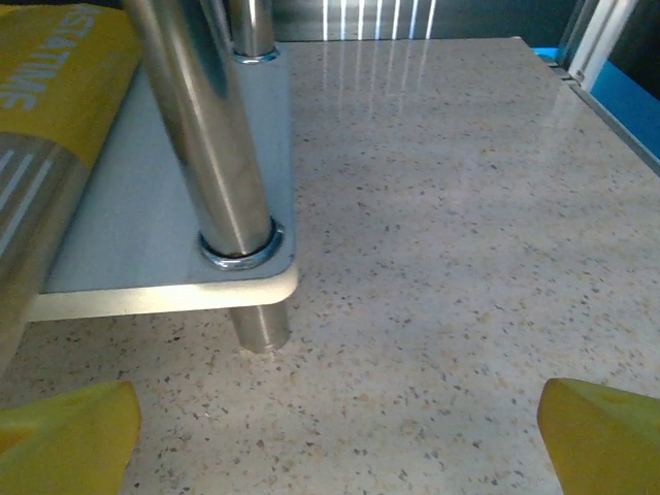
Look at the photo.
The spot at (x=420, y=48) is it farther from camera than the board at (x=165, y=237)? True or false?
true

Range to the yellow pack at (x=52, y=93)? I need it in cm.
16.5 cm

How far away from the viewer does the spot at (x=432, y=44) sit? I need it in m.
0.421 m

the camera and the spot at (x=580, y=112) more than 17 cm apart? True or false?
true

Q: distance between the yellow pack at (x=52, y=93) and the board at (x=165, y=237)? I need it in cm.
8.4 cm

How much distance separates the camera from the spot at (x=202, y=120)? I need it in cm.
10.0 cm

